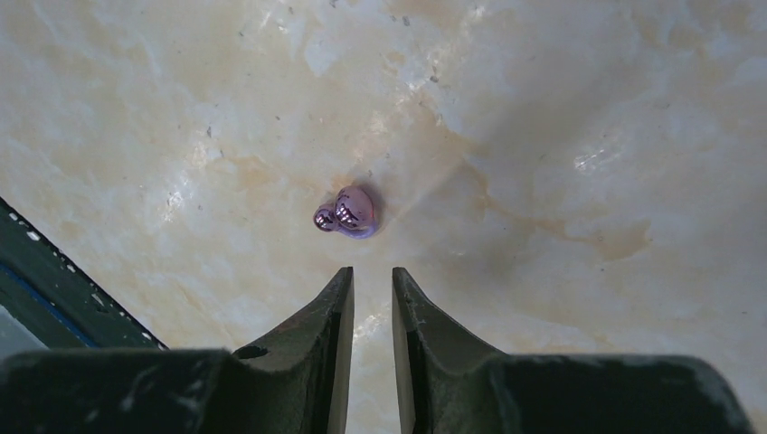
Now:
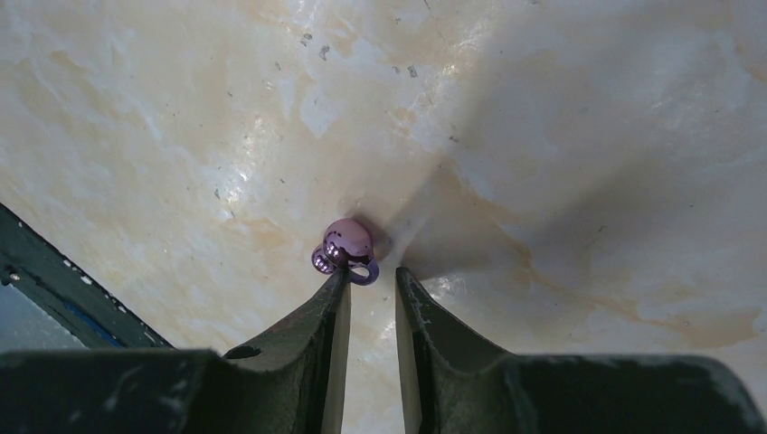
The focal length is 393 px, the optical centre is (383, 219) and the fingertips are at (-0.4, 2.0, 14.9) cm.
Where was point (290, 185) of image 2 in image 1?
[284, 122]
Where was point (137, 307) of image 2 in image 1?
[91, 265]
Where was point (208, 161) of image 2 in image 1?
[206, 99]
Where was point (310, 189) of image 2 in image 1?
[303, 126]
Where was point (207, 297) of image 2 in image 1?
[176, 245]
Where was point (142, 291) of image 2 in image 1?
[100, 244]
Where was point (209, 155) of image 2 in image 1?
[208, 92]
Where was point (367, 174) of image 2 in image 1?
[358, 110]
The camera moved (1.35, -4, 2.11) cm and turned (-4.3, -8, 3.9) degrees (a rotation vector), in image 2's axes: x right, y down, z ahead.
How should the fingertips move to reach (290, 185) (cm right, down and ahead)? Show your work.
Match in image 1: (284, 122)
Lens distortion: small
Corrected for the turn = (284, 122) rotated by (4.3, 8, -3.9) degrees = (332, 98)
Parallax in y = 98 - 185 = -87 px
Pixels from centre = 98 - 219 = -121 px
Depth = (focal length * move down - pixels from centre * move ahead) / parallax = (393 * (-4) - (-121) * 2.11) / (-87) = (-1572 - (-255.31)) / (-87) = -1316.69 / (-87) = 15.1 cm
Right of the camera = (x - centre x) * depth / focal length = (290 - 383) * 15.1 / 393 = -3.6 cm
Down from the camera = (y - centre y) * depth / focal length = (185 - 219) * 15.1 / 393 = -1.3 cm
Offset = (right, down, depth) - fingertips = (-3.6, -1.3, 15.1) - (-0.4, 2.0, 14.9) = (-3.2, -3.3, 0.2) cm
Between the fingers? no
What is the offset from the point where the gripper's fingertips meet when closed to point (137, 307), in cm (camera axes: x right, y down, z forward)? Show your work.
Match in image 1: (91, 265)
Lens distortion: small
Corrected for the turn = (91, 265) rotated by (4.3, 8, -3.9) degrees = (173, 249)
Parallax in y = 249 - 307 = -58 px
Pixels from centre = 249 - 219 = 30 px
Depth = (focal length * move down - pixels from centre * move ahead) / parallax = (393 * (-4) - 30 * 2.11) / (-58) = (-1572 - 63.3) / (-58) = -1635.3 / (-58) = 28.2 cm
Right of the camera: about -17.9 cm
Down from the camera: about 6.4 cm
Offset = (right, down, depth) - fingertips = (-17.9, 6.4, 28.2) - (-0.4, 2.0, 14.9) = (-17.5, 4.4, 13.3) cm
Between the fingers? no
